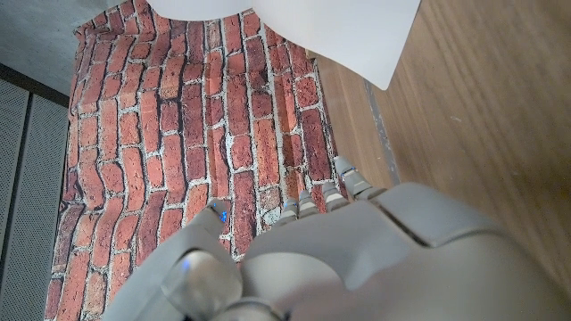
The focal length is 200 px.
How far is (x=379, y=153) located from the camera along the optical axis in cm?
25.0

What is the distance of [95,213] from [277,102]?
2.029 ft

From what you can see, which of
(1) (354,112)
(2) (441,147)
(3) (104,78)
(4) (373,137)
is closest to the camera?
(2) (441,147)

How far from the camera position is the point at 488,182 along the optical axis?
0.113 meters

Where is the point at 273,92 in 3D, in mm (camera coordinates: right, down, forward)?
(-24, -200, 587)

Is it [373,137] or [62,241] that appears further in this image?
[62,241]

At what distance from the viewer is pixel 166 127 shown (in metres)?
0.589

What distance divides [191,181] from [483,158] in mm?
581

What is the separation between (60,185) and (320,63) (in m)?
1.635

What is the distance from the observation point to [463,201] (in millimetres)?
133

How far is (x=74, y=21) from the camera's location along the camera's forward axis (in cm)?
90.6

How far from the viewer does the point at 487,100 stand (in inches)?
4.13

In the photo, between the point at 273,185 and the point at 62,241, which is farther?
the point at 62,241

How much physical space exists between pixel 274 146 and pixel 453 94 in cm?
42.9

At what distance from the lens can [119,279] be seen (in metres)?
0.504

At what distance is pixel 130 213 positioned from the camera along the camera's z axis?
0.564 metres

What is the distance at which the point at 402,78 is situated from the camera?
0.175 metres

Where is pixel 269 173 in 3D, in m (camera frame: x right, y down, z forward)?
(-0.030, 0.018, 0.517)

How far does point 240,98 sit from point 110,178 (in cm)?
45.1

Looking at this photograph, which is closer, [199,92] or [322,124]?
[322,124]

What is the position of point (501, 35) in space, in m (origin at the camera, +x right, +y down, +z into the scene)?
(0.103, -0.056, 0.093)

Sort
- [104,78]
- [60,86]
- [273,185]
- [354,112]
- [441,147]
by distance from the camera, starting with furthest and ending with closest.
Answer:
[60,86] → [104,78] → [273,185] → [354,112] → [441,147]

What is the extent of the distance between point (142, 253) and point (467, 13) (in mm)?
673
